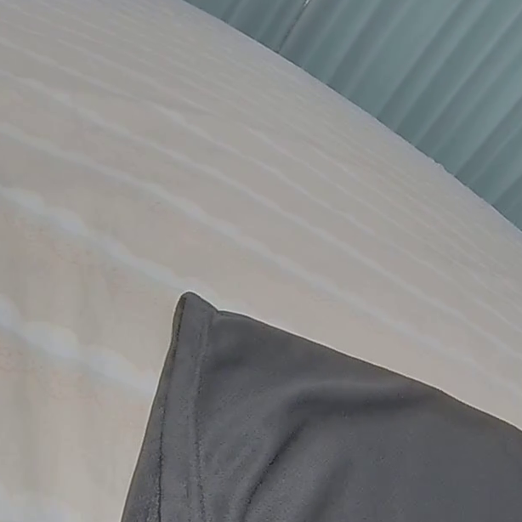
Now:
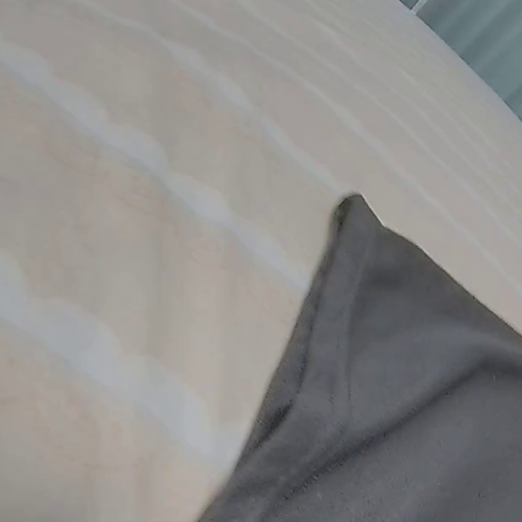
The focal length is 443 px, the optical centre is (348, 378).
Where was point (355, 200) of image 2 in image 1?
[189, 297]
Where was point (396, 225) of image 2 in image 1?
[236, 305]
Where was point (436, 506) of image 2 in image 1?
out of view
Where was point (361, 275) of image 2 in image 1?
[201, 366]
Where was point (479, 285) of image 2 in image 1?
[335, 330]
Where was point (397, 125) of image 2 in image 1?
[244, 193]
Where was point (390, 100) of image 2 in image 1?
[237, 169]
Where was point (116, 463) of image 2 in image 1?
out of view
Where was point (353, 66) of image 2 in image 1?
[196, 145]
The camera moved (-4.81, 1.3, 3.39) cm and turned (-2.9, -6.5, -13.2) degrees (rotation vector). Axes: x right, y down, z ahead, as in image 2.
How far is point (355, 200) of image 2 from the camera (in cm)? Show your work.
Match in image 1: (189, 297)
Lens distortion: too large to triangulate
Depth by eye ≈ 20.3 cm
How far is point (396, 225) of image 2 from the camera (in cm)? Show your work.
Match in image 1: (236, 305)
Lens distortion: too large to triangulate
Depth by eye ≈ 23.9 cm
